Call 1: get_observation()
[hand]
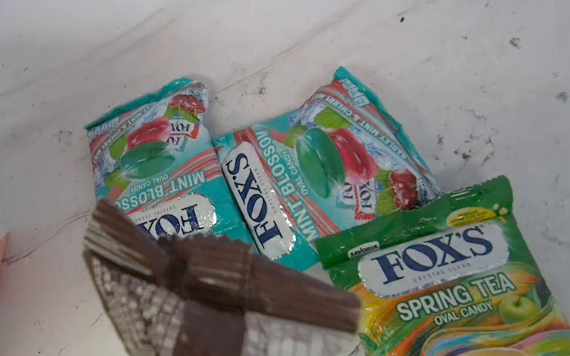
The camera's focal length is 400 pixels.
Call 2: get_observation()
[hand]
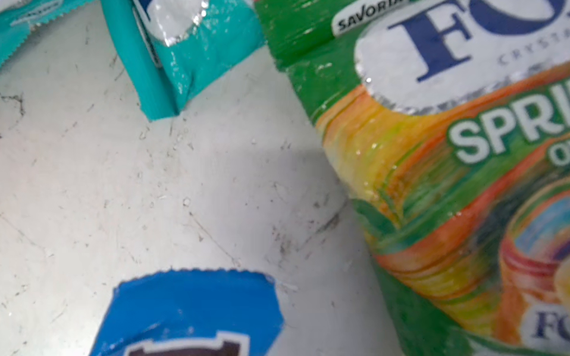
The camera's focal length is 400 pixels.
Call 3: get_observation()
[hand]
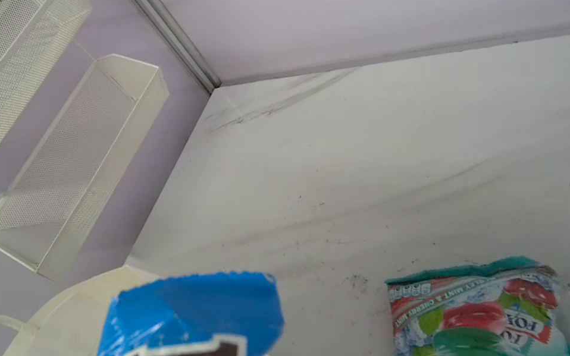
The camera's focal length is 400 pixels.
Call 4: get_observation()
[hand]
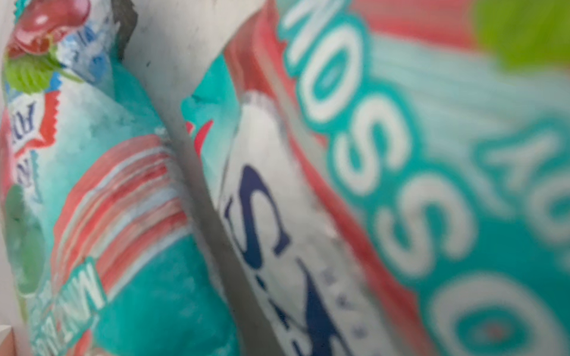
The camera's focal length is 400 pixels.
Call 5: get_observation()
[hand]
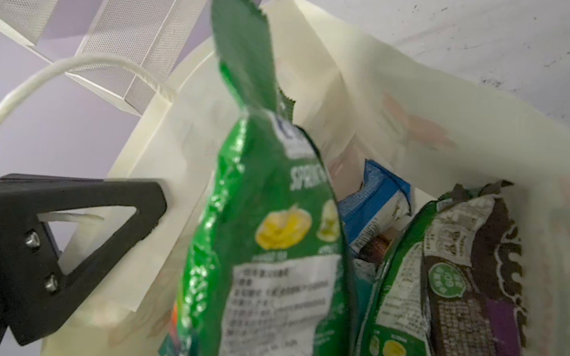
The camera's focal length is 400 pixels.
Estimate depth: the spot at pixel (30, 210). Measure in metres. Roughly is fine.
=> around 0.15 m
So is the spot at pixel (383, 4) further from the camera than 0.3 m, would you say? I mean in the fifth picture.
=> yes
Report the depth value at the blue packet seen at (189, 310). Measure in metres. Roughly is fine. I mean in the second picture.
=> around 0.08 m
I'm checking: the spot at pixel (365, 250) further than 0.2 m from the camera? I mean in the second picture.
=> no
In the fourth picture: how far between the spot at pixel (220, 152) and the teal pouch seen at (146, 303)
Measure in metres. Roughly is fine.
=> around 0.03 m
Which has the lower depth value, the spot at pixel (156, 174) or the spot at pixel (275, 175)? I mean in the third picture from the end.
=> the spot at pixel (275, 175)
